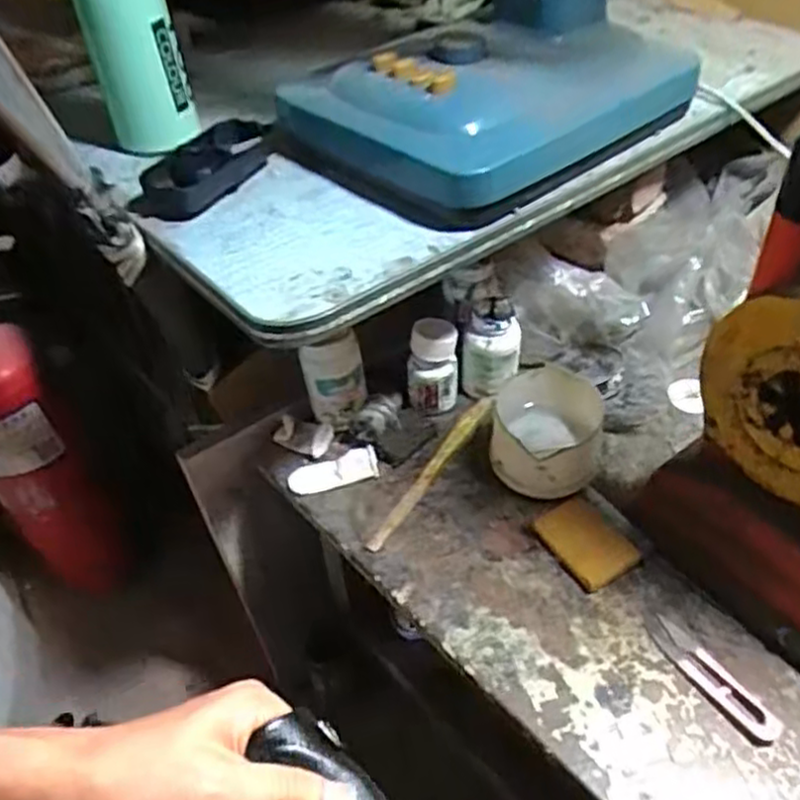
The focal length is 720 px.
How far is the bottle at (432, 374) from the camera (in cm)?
63.0
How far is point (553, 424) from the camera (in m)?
0.56
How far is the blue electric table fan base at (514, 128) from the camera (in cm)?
57.6
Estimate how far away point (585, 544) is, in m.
0.54
